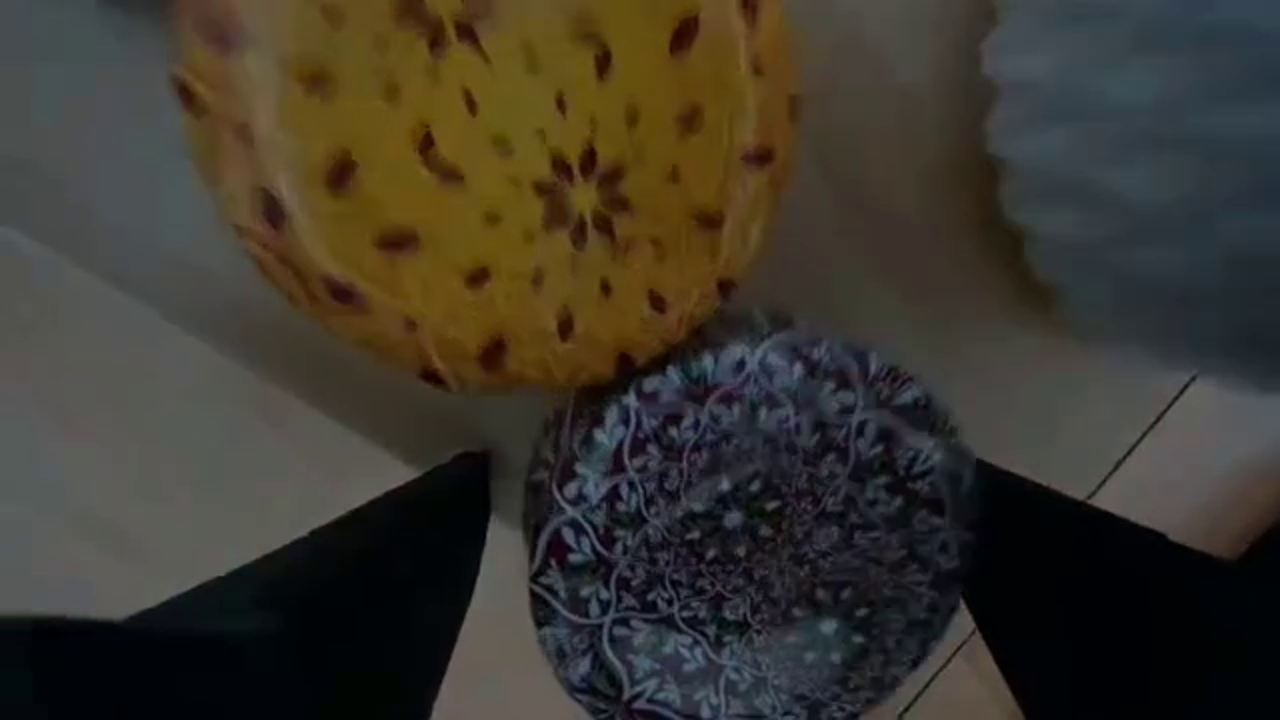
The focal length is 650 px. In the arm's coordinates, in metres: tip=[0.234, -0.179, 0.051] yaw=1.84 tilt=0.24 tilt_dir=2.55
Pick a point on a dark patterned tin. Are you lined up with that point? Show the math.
Dark patterned tin: at (741, 523)
Going straight down, the gripper lands at: (710, 475)
Offset right in the image ≈ -0.004 m
Offset up in the image ≈ 0.003 m
Image right, in the arm's axes = (cos(yaw), sin(yaw)) = (cos(1.84), sin(1.84)) = (-0.266, 0.964)
Image up, in the arm's axes = (-sin(yaw), cos(yaw)) = (-0.964, -0.266)
Move = offset right × image right + offset up × image up = -0.004 × (-0.266, 0.964) + 0.003 × (-0.964, -0.266) = (-0.002, -0.005) m
Target = tip + move = (0.234, -0.179) + (-0.002, -0.005) = (0.232, -0.184) m
Distance to move = √((-0.002)² + (-0.005)²) = 0.005 m
Lined up (within 0.02 m)? 0.005 < 0.02, so yes
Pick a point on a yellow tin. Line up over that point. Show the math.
Yellow tin: at (481, 171)
Going straight down, the gripper lands at: (710, 475)
Offset right in the image ≈ -0.034 m
Offset up in the image ≈ 0.046 m
Image right, in the arm's axes = (cos(yaw), sin(yaw)) = (cos(1.84), sin(1.84)) = (-0.266, 0.964)
Image up, in the arm's axes = (-sin(yaw), cos(yaw)) = (-0.964, -0.266)
Move = offset right × image right + offset up × image up = -0.034 × (-0.266, 0.964) + 0.046 × (-0.964, -0.266) = (-0.035, -0.045) m
Target = tip + move = (0.234, -0.179) + (-0.035, -0.045) = (0.199, -0.224) m
Distance to move = √((-0.035)² + (-0.045)²) = 0.057 m
Lined up before the move (within 0.02 m)? 0.057 ≥ 0.02, so no
